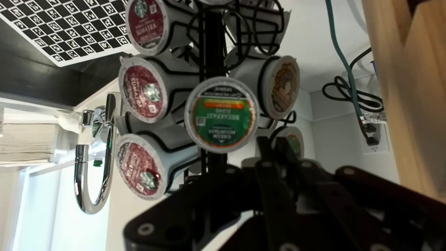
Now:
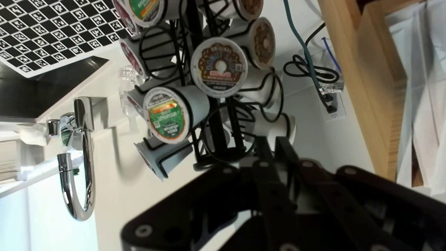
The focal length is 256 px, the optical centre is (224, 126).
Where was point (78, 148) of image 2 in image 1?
[104, 141]
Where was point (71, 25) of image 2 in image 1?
[101, 19]
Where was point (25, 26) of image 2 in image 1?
[59, 16]
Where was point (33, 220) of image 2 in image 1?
[60, 201]
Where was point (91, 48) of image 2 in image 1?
[119, 44]
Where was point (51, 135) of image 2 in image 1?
[84, 124]
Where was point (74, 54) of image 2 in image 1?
[102, 48]
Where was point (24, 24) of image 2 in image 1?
[58, 14]
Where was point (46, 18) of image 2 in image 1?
[78, 10]
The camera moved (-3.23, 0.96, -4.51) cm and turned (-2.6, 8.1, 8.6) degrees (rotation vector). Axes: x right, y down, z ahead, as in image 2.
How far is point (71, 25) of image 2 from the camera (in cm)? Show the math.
In image 1: (101, 19)
Lens distortion: small
Corrected for the turn = (101, 19) rotated by (2.6, -8.1, -8.6) degrees = (32, 20)
Disparity in x = 32 − 71 = -39 px
Pixels from centre = 32 − 224 = -192 px
Depth = (focal length × move right − pixels from centre × move ahead) / disparity = (256 × (-3.23) − (-192) × (-4.51)) / (-39) = (-826.88 − 865.92) / (-39) = -1692.8 / (-39) = 43.4 cm
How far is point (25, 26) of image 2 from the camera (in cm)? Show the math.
In image 1: (59, 16)
Lens distortion: small
Corrected for the turn = (59, 16) rotated by (2.6, -8.1, -8.6) degrees = (-20, 21)
Disparity in x = -20 − 25 = -45 px
Pixels from centre = -20 − 224 = -244 px
Depth = (focal length × move right − pixels from centre × move ahead) / disparity = (256 × (-3.23) − (-244) × (-4.51)) / (-45) = (-826.88 − 1100.44) / (-45) = -1927.32 / (-45) = 42.8 cm
